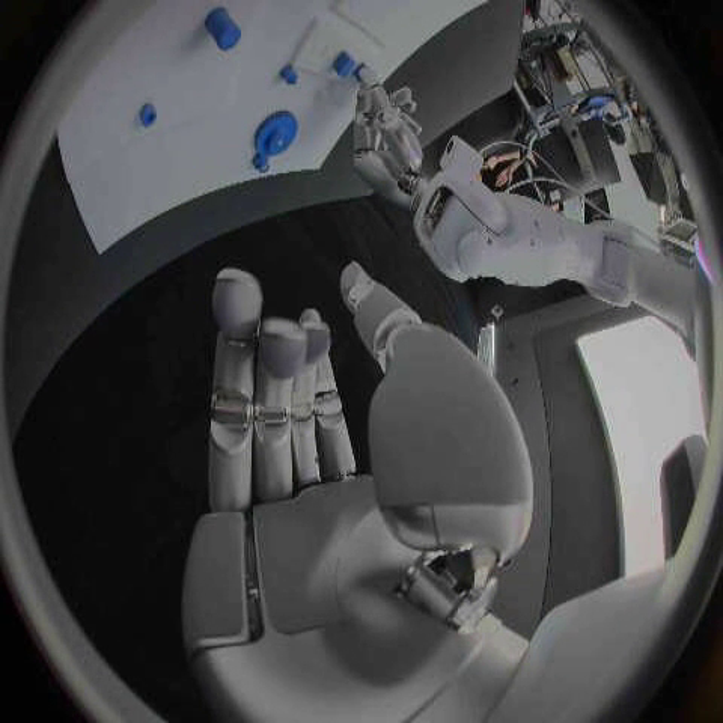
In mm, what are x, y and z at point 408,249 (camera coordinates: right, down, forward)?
(420, -701, 1465)

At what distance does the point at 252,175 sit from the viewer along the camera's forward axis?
8.92 inches

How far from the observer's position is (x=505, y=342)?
2200 mm

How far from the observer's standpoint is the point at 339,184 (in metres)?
0.472

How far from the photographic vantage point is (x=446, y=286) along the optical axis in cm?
190.8

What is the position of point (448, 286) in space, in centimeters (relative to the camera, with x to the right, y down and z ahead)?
(96.9, -62.0, 193.6)

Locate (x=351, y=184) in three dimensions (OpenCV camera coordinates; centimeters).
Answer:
(-1.1, -41.9, 51.4)

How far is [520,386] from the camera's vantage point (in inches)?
62.72

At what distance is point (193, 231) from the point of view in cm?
23.7

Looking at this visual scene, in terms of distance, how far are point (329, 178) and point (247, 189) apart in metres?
0.224

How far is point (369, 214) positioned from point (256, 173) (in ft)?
3.740

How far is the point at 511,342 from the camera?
2.101 m

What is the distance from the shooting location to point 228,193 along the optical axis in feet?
0.780

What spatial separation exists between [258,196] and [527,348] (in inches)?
103.02

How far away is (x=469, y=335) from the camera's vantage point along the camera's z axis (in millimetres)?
2305

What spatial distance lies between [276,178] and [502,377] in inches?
94.13

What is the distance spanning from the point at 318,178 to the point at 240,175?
0.754 feet
